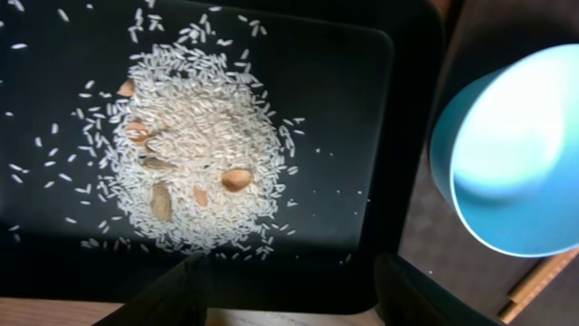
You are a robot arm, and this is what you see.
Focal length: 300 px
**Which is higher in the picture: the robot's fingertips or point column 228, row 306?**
the robot's fingertips

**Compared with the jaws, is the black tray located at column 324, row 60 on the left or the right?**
right

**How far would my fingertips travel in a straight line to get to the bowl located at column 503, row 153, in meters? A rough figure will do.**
0.19 m

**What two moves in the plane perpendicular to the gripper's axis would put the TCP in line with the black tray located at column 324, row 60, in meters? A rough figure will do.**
0.02 m right; 0.05 m up

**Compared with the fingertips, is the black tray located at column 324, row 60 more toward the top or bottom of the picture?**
top

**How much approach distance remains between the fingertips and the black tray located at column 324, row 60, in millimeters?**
123 mm

